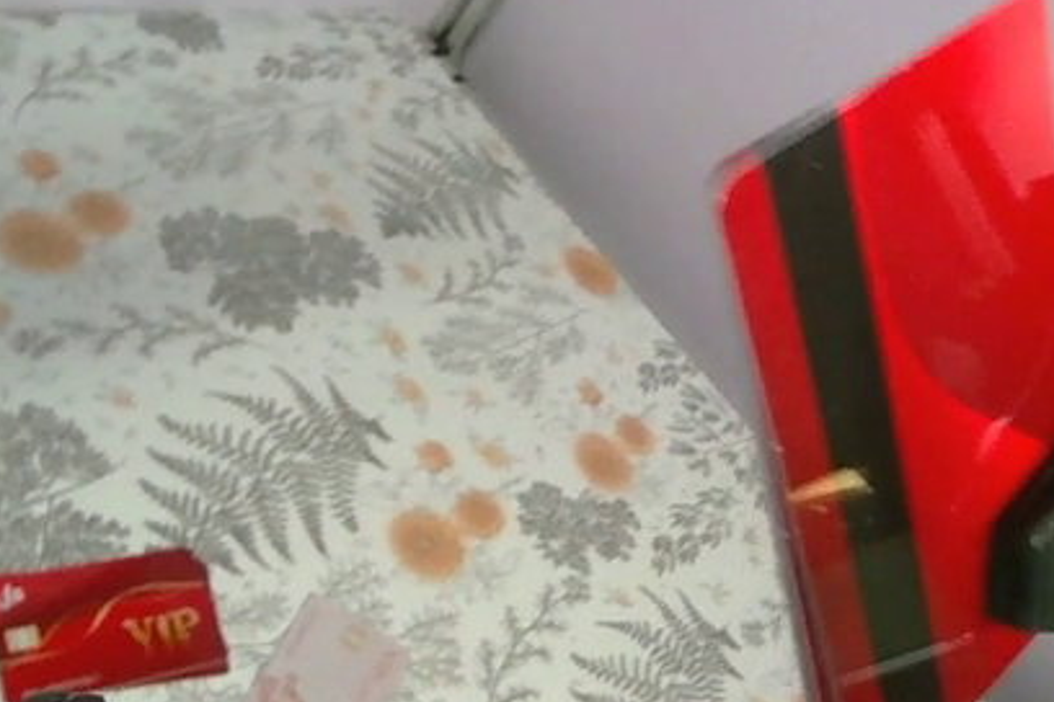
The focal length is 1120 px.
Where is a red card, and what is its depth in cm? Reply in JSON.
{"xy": [107, 625], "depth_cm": 44.0}
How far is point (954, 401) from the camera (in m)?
0.13
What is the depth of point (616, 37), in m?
0.85
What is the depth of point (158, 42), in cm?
68.2
